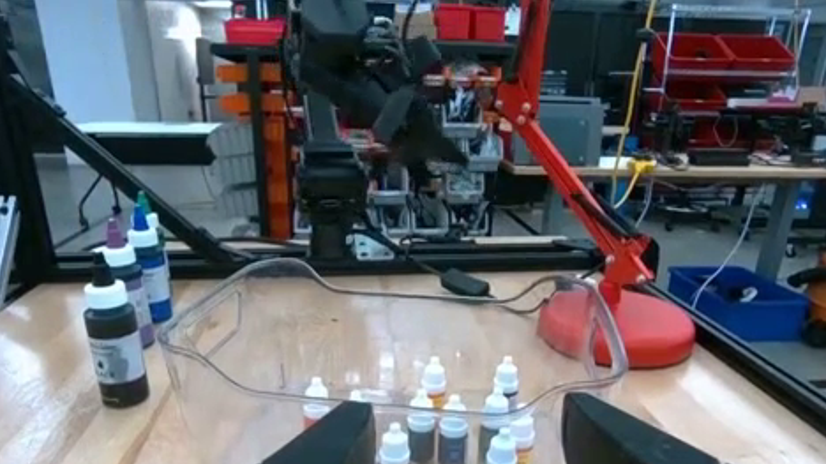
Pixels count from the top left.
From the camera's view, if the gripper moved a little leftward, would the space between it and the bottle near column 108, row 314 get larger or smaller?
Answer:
smaller
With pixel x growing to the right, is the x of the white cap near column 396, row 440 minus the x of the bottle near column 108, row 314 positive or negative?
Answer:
positive
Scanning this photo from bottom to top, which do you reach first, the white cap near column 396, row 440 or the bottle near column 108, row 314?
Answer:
the white cap
